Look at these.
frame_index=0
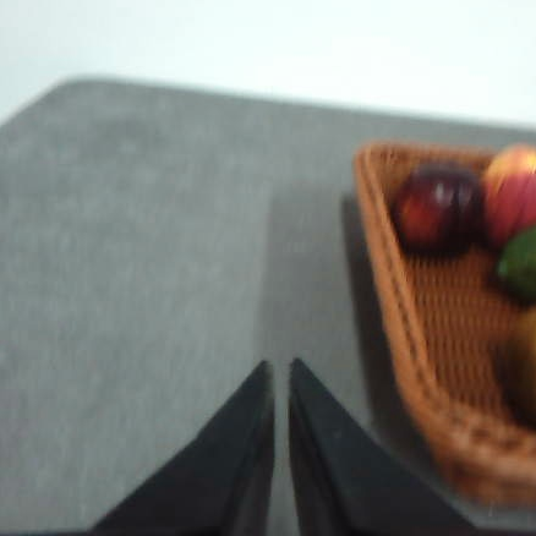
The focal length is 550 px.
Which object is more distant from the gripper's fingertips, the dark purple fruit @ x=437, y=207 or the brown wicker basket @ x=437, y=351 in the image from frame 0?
dark purple fruit
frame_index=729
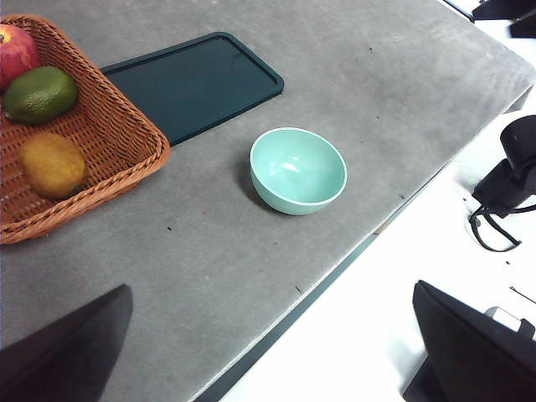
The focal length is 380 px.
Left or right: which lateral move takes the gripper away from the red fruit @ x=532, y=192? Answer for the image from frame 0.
left
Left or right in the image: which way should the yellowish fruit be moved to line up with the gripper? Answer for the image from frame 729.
right
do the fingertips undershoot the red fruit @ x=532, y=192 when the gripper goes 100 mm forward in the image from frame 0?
Yes
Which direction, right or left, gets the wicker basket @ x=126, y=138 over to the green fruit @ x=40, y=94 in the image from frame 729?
left
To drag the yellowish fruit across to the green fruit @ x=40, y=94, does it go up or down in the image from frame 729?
up
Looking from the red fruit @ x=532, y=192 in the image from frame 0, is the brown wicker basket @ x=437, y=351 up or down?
down
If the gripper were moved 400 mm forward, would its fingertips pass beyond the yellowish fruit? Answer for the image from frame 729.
Yes
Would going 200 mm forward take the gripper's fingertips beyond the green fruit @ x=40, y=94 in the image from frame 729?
No
